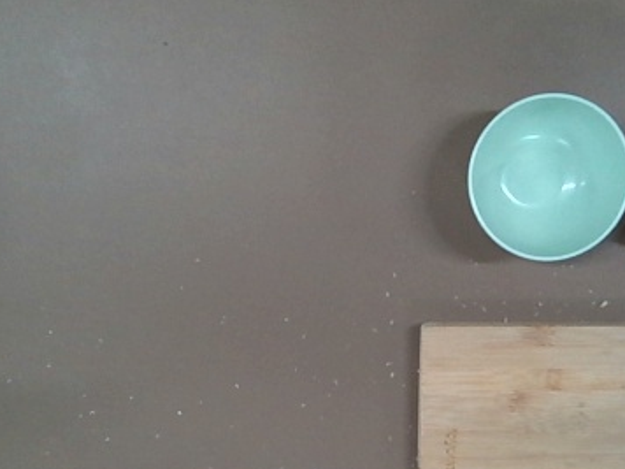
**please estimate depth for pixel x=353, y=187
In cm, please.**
54.8

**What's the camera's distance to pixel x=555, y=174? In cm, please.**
51.7

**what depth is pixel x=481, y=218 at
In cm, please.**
49.5

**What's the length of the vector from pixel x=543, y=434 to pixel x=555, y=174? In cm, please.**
21.3

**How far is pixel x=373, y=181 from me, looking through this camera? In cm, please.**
54.6

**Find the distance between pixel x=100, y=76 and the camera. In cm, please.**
55.7

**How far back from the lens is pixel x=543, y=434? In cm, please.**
53.7

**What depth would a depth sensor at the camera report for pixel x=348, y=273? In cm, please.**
55.4

